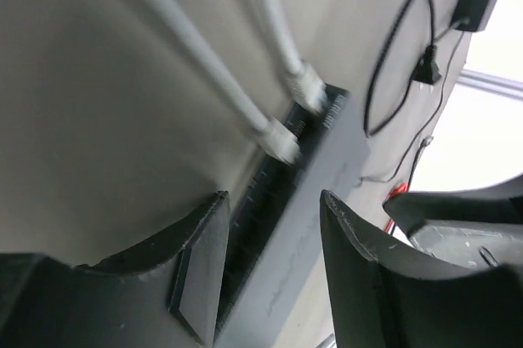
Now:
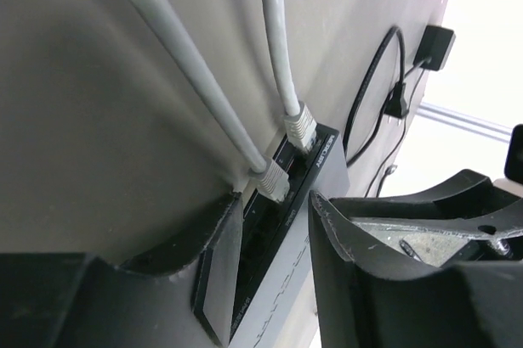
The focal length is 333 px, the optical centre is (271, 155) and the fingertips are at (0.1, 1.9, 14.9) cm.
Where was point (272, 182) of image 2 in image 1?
[278, 142]
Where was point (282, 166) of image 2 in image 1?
[290, 129]
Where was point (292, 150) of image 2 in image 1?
[302, 113]
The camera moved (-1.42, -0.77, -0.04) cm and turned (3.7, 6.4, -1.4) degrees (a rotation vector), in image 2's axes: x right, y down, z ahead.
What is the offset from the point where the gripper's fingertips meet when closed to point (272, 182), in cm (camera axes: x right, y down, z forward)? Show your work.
Same point in image 1: (278, 142)
Lens distortion: small
With the camera's turn undone = (278, 142) rotated by (-3.7, -6.4, 1.4) degrees = (241, 163)
Disparity in x = 241 − 272 = -31 px
Pixels from centre = 241 − 271 = -30 px
Depth = (focal length × move right − pixels from centre × move ahead) ÷ disparity = (333 × (-1.42) − (-30) × (-0.04)) ÷ (-31) = (-472.86 − 1.2) ÷ (-31) = -474.06 ÷ (-31) = 15.3 cm
Right of the camera = (x − centre x) × depth ÷ focal length = (272 − 271) × 15.3 ÷ 333 = 0.0 cm
Down from the camera = (y − centre y) × depth ÷ focal length = (182 − 155) × 15.3 ÷ 333 = 1.2 cm
Offset = (right, down, depth) − fingertips = (0.0, 1.2, 15.3) − (0.1, 1.9, 14.9) = (-0.1, -0.7, 0.4) cm
Between the fingers? maybe
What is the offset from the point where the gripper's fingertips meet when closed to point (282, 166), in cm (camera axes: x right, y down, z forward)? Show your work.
Same point in image 1: (290, 129)
Lens distortion: small
With the camera's turn undone = (290, 129) rotated by (-3.7, -6.4, 1.4) degrees = (253, 151)
Disparity in x = 253 − 282 = -29 px
Pixels from centre = 253 − 271 = -18 px
Depth = (focal length × move right − pixels from centre × move ahead) ÷ disparity = (333 × (-1.42) − (-18) × (-0.04)) ÷ (-29) = (-472.86 − 0.72) ÷ (-29) = -473.58 ÷ (-29) = 16.3 cm
Right of the camera = (x − centre x) × depth ÷ focal length = (282 − 271) × 16.3 ÷ 333 = 0.5 cm
Down from the camera = (y − centre y) × depth ÷ focal length = (166 − 155) × 16.3 ÷ 333 = 0.5 cm
Offset = (right, down, depth) − fingertips = (0.5, 0.5, 16.3) − (0.1, 1.9, 14.9) = (0.4, -1.4, 1.4) cm
Between the fingers? no
